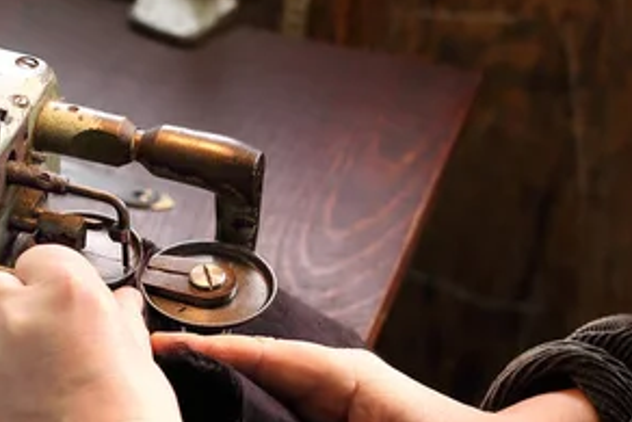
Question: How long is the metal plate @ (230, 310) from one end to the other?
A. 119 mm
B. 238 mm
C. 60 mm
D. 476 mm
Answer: C. 60 mm

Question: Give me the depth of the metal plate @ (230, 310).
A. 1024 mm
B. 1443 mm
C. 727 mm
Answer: A. 1024 mm

